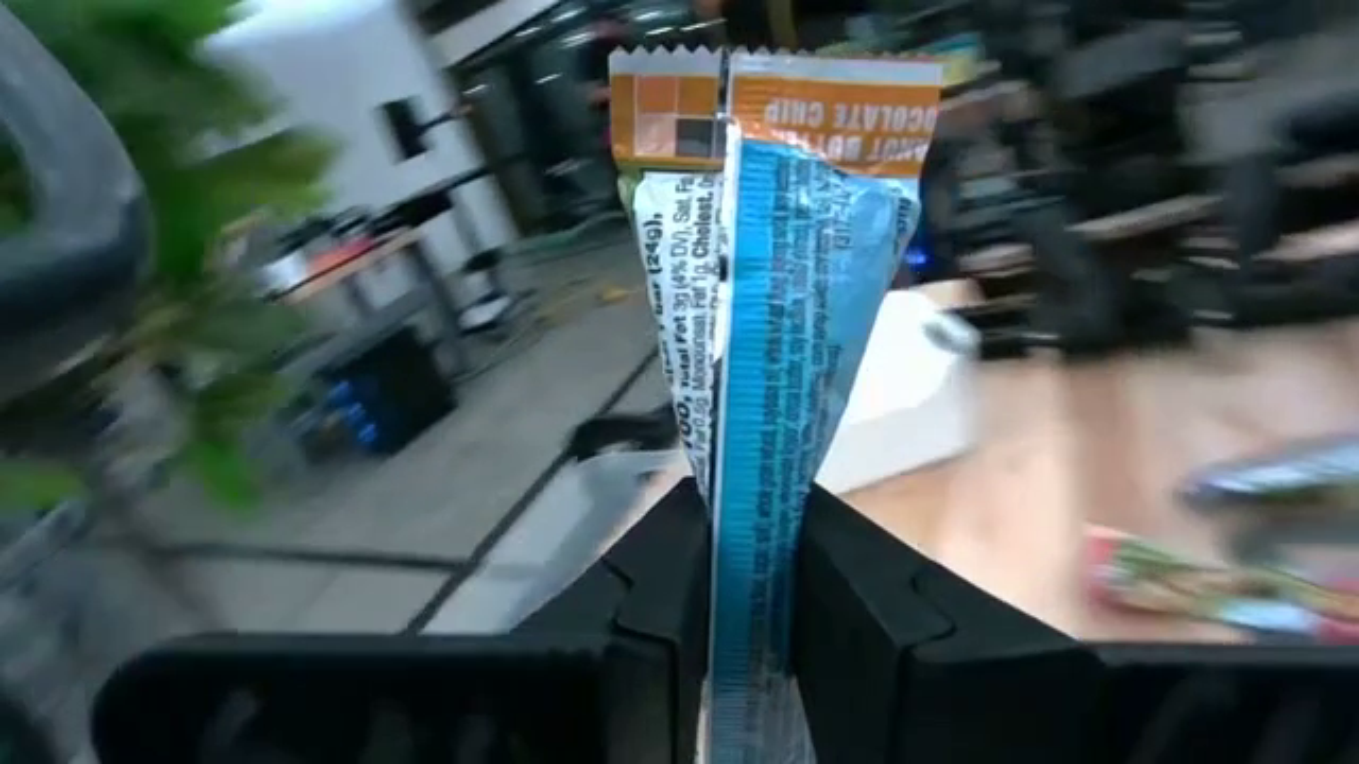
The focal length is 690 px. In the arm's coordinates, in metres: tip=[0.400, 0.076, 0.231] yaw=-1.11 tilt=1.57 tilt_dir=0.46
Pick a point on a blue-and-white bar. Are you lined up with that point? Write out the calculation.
Blue-and-white bar: at (776, 276)
Going straight down, the gripper lands at: (748, 508)
Offset right in the picture ≈ 0.013 m
Offset up in the picture ≈ -0.017 m, after correcting for the viewing angle (in raw pixels, the point is above the landing spot)
Picture right, in the arm's axes = (cos(yaw), sin(yaw)) = (cos(-1.11), sin(-1.11)) = (0.445, -0.896)
Picture up, in the arm's axes = (-sin(yaw), cos(yaw)) = (0.896, 0.445)
Move = offset right · picture right + offset up · picture up = 0.013 · (0.445, -0.896) + (-0.017) · (0.896, 0.445) = (-0.009, -0.019) m
New position = tip + move = (0.400, 0.076) + (-0.009, -0.019) = (0.391, 0.057) m
Length of the move = √((-0.009)² + (-0.019)²) = 0.021 m
Lined up (within 0.02 m)? 0.021 ≥ 0.02, so no
